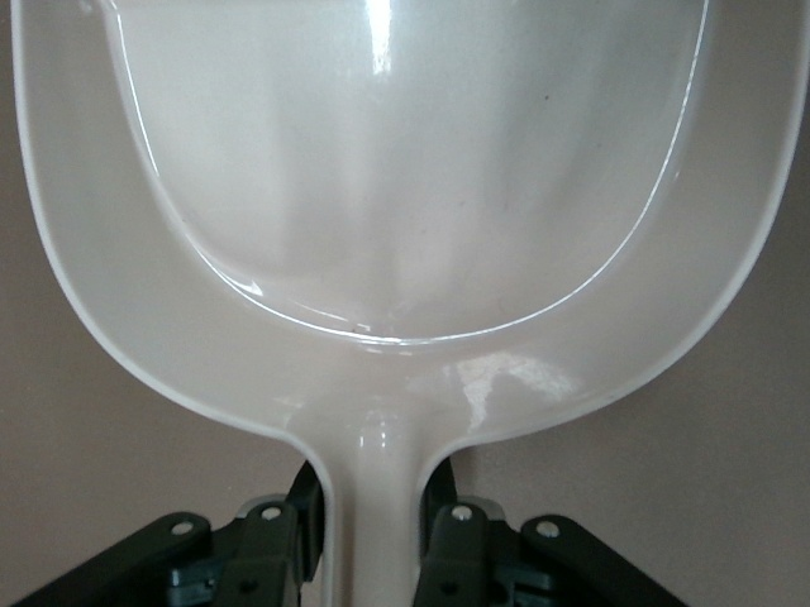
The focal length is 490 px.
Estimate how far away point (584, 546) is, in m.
0.104
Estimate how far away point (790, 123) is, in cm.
15.9
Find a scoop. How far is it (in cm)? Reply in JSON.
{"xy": [389, 237], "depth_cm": 19.6}
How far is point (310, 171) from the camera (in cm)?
19.5
